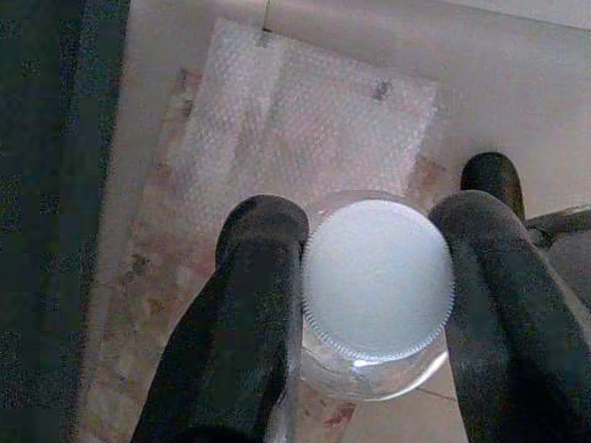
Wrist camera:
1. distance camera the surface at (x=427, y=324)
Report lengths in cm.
Depth: 8.3cm.
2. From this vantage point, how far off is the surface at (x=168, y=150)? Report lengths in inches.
Around 28.0in.
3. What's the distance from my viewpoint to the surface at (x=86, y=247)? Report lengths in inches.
Roughly 29.5in from the viewpoint.
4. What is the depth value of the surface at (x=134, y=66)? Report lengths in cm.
About 69.5cm from the camera.
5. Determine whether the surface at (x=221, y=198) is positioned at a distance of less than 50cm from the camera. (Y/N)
N
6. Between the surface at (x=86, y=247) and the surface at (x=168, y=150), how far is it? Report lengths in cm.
It's about 19.2cm.
